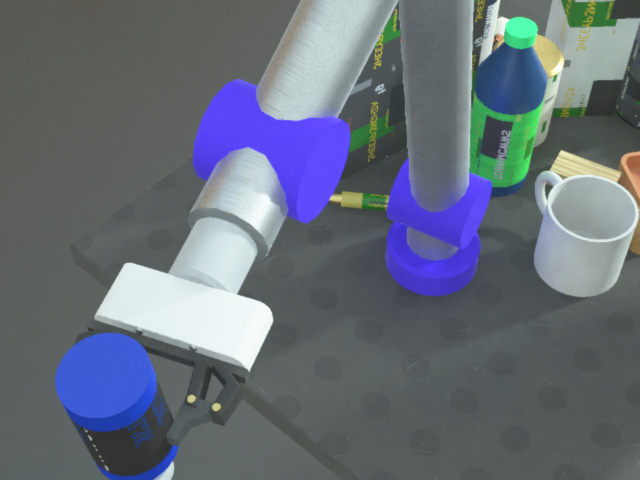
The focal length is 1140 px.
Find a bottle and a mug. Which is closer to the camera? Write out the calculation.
Bottle: pixel (117, 407), depth: about 56.4 cm
Mug: pixel (586, 218), depth: about 114.8 cm
Depths: 56.4 < 114.8
Closer: bottle
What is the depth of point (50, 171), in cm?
206.5
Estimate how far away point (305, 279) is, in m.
1.123
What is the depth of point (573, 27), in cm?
117.9
